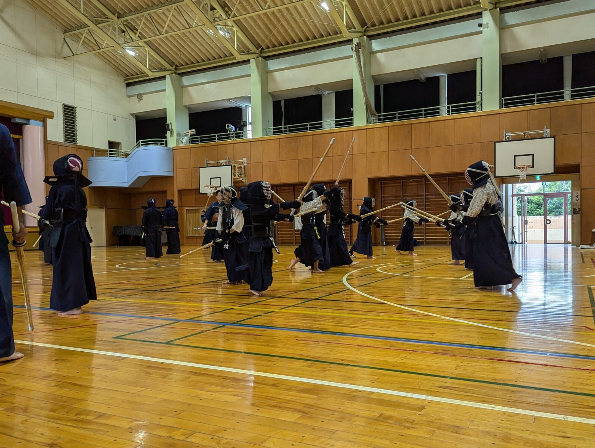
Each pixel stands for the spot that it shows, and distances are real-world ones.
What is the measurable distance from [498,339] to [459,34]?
17083mm

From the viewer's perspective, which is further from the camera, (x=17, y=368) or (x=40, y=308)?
(x=40, y=308)

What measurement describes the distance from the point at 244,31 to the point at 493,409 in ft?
68.5

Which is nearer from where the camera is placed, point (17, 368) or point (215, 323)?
point (17, 368)

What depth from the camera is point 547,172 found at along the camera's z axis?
52.3ft

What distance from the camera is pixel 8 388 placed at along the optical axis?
2.76 metres

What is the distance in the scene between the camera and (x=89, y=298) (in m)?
5.33

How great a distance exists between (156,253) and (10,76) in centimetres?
1243

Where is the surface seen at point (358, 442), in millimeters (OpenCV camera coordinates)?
(254, 905, 1928)

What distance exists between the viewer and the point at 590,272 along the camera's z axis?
8.10 meters

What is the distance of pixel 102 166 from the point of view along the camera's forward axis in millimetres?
24171

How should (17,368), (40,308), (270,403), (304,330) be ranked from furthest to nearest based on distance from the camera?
(40,308), (304,330), (17,368), (270,403)

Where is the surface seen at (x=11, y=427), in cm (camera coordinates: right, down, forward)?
(-132, 94, 220)

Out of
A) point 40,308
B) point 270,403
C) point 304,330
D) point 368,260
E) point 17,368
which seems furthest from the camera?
point 368,260

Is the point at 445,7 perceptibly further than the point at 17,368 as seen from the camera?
Yes

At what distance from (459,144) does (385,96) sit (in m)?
4.73

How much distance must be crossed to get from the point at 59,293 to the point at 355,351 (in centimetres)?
349

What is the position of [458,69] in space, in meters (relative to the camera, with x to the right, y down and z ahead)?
(6.45, -6.18, 18.75)

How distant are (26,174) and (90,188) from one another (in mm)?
4903

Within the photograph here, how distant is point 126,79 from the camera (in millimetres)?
25627

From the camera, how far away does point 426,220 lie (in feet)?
59.1

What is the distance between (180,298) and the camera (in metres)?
6.29

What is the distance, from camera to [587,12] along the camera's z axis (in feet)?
52.2
